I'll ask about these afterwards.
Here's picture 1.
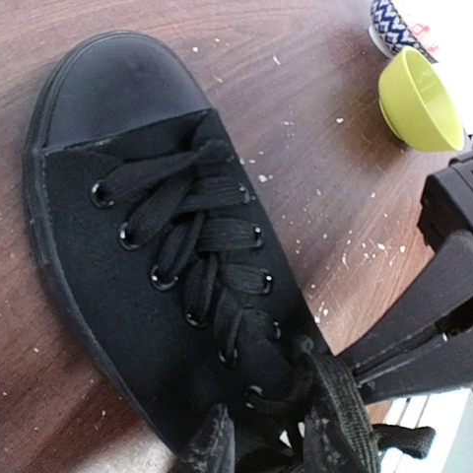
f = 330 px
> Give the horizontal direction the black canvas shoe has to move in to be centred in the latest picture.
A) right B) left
A) right
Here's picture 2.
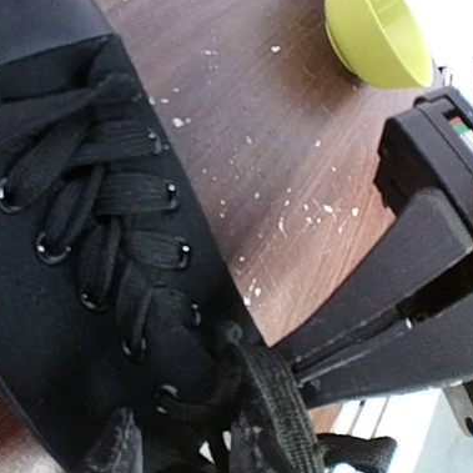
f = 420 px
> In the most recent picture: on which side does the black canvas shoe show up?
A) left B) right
A) left
